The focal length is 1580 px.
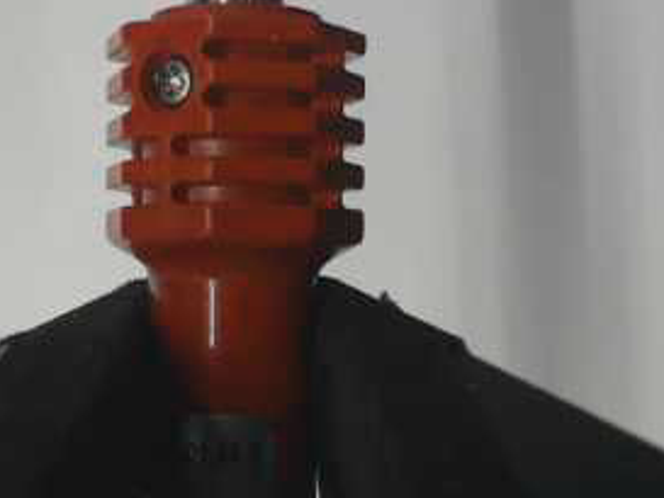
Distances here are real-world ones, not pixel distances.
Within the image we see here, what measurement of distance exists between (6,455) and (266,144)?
0.193ft

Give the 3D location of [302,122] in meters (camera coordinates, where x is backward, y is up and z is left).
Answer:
(-0.147, 0.012, 0.003)

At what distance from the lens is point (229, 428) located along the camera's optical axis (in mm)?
148

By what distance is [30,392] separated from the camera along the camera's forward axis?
10.8cm

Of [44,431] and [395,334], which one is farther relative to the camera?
[395,334]

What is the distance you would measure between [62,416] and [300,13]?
2.33 inches

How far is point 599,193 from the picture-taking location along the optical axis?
26.6cm

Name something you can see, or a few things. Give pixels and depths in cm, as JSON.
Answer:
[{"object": "soldering iron", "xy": [229, 151], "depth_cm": 14.5}]

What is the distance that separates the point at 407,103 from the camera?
0.836 ft

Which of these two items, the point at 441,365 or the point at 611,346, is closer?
the point at 441,365

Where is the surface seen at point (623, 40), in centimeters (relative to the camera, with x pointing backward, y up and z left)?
(-26.4, 3.4, -4.8)

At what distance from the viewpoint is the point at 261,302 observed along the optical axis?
5.87 inches

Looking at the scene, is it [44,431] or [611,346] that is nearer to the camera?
[44,431]

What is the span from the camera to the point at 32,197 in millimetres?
240

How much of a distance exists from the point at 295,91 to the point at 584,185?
0.414 feet

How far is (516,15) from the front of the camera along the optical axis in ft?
0.847

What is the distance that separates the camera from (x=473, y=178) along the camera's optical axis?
260 mm
